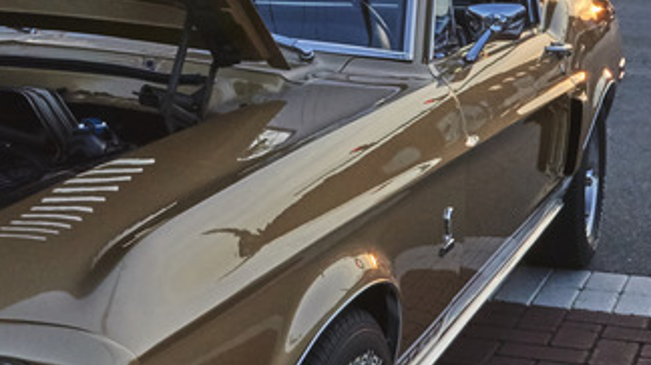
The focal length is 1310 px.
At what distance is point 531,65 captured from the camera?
4206mm

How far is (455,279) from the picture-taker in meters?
3.42

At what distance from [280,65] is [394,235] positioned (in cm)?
67

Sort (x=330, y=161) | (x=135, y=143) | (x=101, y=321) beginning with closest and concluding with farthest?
(x=101, y=321), (x=330, y=161), (x=135, y=143)

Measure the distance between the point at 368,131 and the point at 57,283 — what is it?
1082 millimetres

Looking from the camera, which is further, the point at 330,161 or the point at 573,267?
the point at 573,267

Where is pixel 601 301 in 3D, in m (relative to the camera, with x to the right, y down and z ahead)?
(1.09, 0.47, 5.17)

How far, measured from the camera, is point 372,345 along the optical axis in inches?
101

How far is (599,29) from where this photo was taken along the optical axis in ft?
17.9

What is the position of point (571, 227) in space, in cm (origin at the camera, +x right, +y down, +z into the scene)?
(100, 18, 532)

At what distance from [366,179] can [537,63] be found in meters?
1.72

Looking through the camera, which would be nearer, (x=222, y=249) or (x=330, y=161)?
(x=222, y=249)

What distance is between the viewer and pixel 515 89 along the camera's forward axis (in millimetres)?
3925

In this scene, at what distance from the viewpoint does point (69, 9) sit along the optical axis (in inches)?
131

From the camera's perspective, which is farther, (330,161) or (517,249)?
(517,249)

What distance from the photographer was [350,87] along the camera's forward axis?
331cm

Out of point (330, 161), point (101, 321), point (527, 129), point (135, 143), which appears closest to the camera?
point (101, 321)

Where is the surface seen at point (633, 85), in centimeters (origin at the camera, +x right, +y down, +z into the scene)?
(262, -83, 1107)

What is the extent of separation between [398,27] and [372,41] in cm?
8

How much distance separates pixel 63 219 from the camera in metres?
2.21

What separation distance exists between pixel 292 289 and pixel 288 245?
0.08 meters

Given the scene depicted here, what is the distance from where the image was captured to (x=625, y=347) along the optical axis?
15.3 ft

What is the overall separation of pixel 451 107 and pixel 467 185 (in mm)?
226
